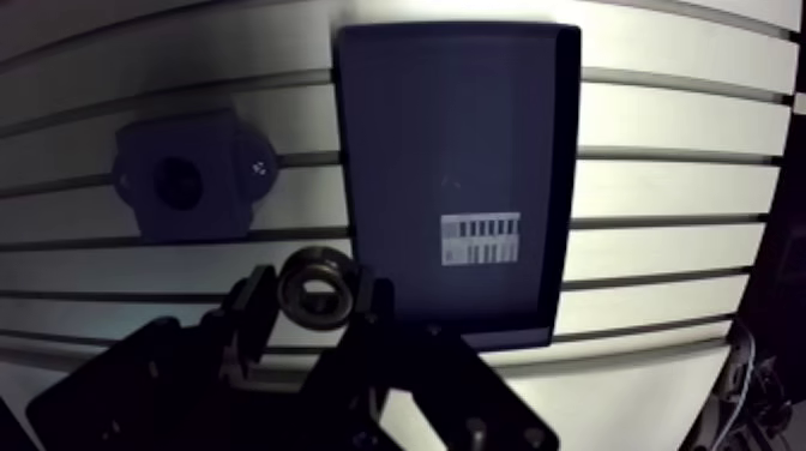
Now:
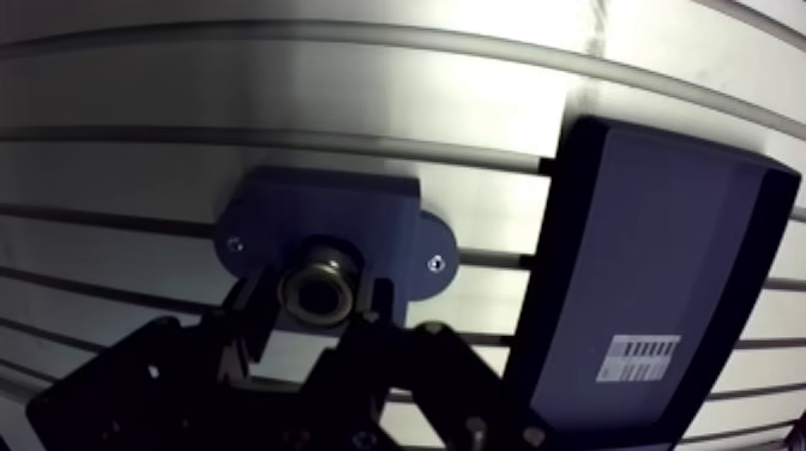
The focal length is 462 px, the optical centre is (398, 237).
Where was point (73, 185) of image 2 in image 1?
[22, 166]
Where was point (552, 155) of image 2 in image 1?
[330, 65]
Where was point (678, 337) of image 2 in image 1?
[516, 214]
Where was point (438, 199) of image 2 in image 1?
[251, 119]
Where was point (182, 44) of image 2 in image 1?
[73, 50]
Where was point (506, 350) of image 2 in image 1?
[348, 241]
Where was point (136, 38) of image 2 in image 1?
[46, 52]
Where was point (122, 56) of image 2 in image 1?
[39, 67]
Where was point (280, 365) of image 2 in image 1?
[179, 279]
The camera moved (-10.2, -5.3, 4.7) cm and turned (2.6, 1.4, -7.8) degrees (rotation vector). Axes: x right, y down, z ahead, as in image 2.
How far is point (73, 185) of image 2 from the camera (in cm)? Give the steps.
Same point in image 1: (22, 166)
Lens distortion: too large to triangulate
Depth: about 21.0 cm
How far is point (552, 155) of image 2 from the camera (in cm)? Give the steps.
Same point in image 1: (330, 65)
Lens distortion: too large to triangulate
Depth: about 19.9 cm
